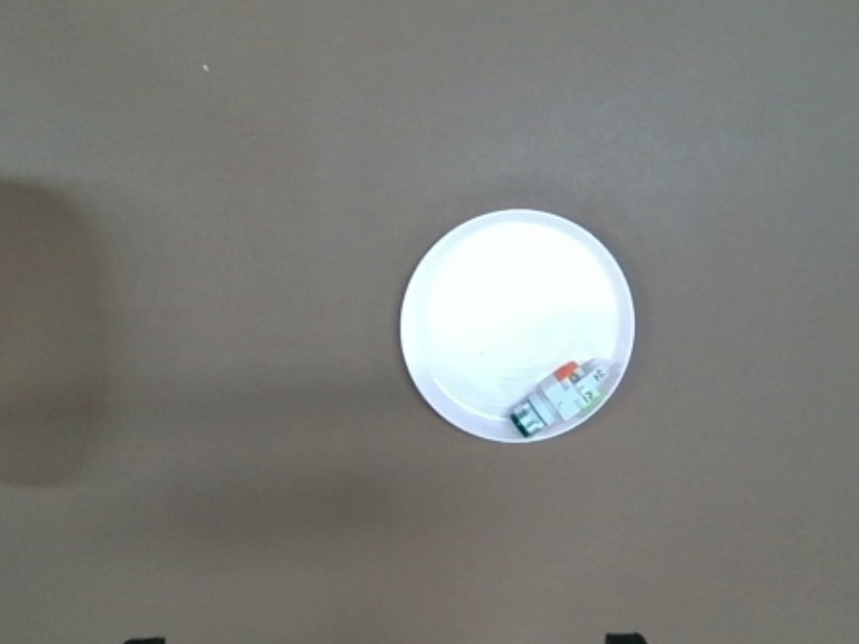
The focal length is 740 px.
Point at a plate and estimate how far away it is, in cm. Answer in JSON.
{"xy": [518, 296], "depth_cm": 59.8}
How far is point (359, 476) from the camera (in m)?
0.629
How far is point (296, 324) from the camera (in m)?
0.610
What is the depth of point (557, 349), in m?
0.603
